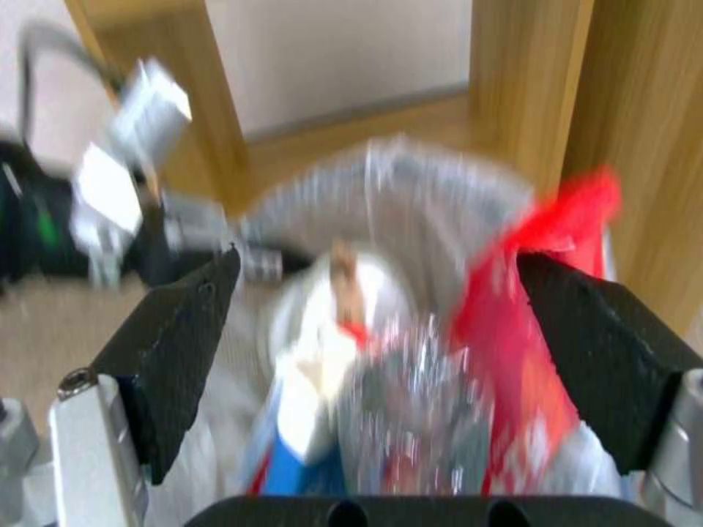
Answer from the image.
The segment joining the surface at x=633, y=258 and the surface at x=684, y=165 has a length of 125 millimeters.
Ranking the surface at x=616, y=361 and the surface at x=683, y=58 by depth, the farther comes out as the surface at x=683, y=58.
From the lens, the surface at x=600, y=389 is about 89 millimeters away.
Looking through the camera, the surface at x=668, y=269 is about 463 millimeters away.
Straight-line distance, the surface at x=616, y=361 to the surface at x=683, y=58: 502 millimeters.
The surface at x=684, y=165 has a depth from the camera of 429 millimeters.
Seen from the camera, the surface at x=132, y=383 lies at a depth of 71 millimeters.
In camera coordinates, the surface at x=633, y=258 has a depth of 521 millimeters.
